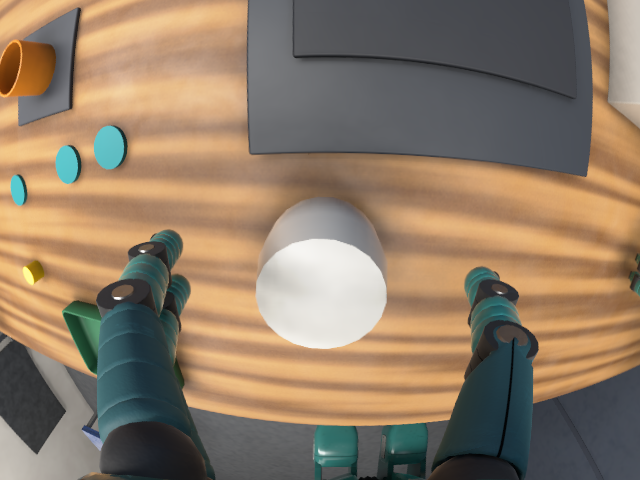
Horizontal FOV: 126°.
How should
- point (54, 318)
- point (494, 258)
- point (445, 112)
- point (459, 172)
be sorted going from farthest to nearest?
point (54, 318)
point (494, 258)
point (459, 172)
point (445, 112)

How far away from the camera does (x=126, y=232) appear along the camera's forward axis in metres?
0.214

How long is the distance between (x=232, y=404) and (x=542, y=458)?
1.678 meters

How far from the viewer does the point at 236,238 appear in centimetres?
21.3

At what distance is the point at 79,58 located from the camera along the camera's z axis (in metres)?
0.155

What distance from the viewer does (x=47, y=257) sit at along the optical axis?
230 millimetres

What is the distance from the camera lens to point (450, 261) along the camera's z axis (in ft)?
0.702

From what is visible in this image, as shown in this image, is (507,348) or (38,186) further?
(38,186)

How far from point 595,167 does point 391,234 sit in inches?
8.40

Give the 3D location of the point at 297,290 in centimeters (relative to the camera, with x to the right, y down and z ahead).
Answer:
(-1.0, 2.3, 13.2)

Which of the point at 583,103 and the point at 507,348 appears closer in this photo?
the point at 507,348

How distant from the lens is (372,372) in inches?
10.25

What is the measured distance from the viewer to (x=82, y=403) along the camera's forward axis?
1.627 m

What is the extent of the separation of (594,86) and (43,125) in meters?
0.516

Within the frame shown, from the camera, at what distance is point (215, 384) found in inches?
10.93

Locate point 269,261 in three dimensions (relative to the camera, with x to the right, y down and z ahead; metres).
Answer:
(-0.024, 0.010, 0.135)

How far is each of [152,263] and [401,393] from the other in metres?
0.282

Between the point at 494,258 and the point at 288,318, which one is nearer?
the point at 288,318

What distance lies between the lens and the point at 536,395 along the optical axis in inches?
11.29

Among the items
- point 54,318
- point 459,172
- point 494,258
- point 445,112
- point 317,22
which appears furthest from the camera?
point 54,318

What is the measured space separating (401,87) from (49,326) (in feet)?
1.643

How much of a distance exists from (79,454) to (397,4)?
3179mm

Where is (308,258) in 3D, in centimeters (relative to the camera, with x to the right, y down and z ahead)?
(-0.5, 0.8, 13.0)
